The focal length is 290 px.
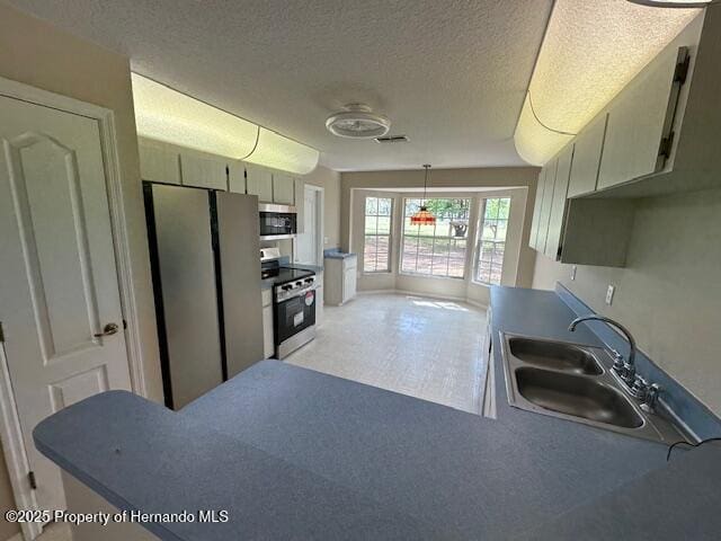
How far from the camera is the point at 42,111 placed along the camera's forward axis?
51.6 inches

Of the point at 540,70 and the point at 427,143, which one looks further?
the point at 427,143

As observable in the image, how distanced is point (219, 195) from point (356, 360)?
7.27 ft

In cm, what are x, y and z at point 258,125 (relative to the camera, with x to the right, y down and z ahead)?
(-97, -138, 277)

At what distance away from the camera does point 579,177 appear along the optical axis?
160cm

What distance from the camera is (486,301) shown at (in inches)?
208

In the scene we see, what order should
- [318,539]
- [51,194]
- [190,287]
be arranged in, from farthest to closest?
1. [190,287]
2. [51,194]
3. [318,539]

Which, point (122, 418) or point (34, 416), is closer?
point (122, 418)

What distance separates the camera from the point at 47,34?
132 cm

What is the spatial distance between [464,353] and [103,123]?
3.79 metres

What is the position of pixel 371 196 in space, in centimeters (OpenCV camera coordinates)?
(21, -147, 576)

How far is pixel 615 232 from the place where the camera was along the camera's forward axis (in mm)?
1710

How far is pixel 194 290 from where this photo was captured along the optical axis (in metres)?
2.17

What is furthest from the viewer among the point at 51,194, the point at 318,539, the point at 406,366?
the point at 406,366

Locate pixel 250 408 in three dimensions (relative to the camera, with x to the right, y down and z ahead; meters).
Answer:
(-0.40, 0.50, 1.04)

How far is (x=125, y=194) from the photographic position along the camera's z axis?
165 centimetres

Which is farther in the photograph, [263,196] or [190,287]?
[263,196]

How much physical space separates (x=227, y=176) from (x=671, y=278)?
3266 mm

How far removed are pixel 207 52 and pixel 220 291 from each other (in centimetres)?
162

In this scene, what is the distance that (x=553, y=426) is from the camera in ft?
3.46

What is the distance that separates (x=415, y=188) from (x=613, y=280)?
12.3ft

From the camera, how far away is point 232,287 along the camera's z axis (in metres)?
2.51

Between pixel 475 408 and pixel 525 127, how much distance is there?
239 cm
